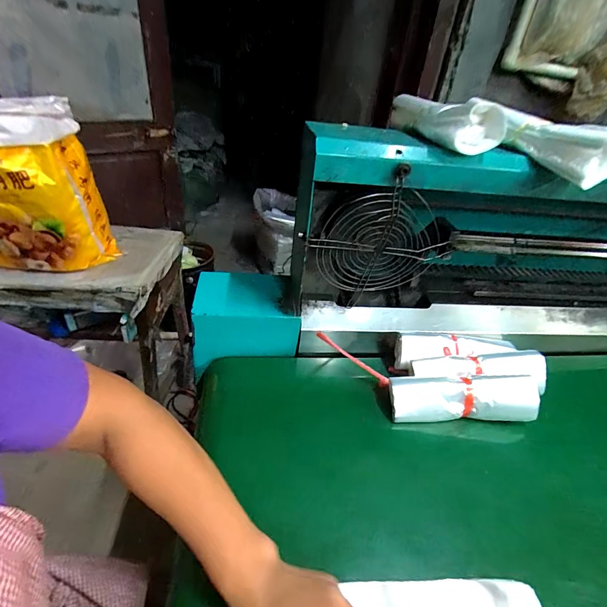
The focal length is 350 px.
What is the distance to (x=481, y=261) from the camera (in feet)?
1.780

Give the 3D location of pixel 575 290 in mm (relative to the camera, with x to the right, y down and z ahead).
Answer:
(519, -24, 663)

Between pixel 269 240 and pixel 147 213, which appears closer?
pixel 147 213

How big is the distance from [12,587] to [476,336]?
621 millimetres

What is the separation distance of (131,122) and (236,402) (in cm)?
139.6

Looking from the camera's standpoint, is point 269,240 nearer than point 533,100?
No

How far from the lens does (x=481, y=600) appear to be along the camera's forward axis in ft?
1.038

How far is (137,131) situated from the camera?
148.4cm

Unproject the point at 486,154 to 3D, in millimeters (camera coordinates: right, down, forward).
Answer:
(218, -177, 413)

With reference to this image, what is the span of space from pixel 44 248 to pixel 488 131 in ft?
3.145

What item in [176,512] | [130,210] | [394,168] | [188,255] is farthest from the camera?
[130,210]

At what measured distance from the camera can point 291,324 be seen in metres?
0.544

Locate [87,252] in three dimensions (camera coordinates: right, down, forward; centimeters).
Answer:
(-57.5, -13.5, 92.5)

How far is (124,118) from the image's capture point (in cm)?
141.0

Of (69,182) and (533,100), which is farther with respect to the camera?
(533,100)

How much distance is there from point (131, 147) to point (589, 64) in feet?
5.495

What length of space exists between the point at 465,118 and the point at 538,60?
0.996 metres

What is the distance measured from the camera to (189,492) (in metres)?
0.301

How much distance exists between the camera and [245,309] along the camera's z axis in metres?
0.547

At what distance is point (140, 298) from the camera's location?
889mm

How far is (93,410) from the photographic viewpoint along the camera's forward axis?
0.300m

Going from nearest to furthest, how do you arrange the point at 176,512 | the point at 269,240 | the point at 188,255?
the point at 176,512
the point at 188,255
the point at 269,240

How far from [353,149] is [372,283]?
7.75 inches
